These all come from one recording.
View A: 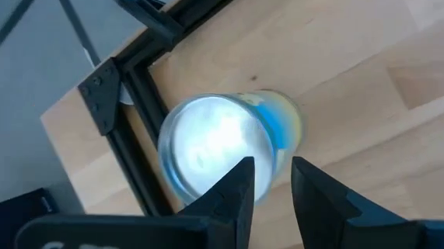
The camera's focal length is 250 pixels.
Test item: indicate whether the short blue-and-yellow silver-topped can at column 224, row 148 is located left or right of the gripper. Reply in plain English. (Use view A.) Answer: Relative to the end effector, the short blue-and-yellow silver-topped can at column 224, row 148 falls on the left.
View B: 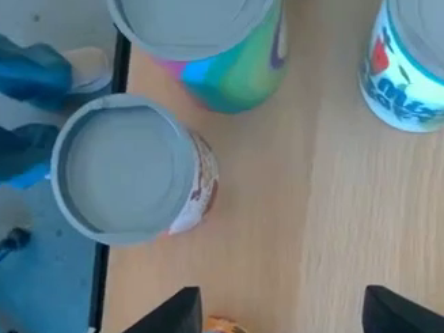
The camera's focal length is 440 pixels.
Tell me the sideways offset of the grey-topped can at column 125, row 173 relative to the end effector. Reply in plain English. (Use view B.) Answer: Lining my fingers up with the grey-topped can at column 125, row 173 takes a sideways move of 6.1 cm to the left.
